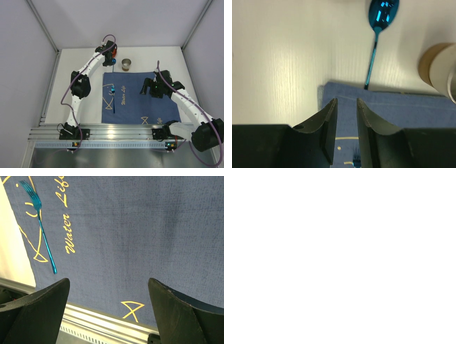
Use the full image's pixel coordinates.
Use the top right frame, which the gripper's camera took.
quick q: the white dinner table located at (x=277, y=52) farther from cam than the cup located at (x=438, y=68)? yep
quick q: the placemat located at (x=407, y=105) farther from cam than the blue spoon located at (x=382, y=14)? yep
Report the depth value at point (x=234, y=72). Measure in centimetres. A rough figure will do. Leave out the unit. 23
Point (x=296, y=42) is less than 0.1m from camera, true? nope
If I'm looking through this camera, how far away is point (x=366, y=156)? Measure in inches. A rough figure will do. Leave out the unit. 3
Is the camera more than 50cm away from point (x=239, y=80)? nope
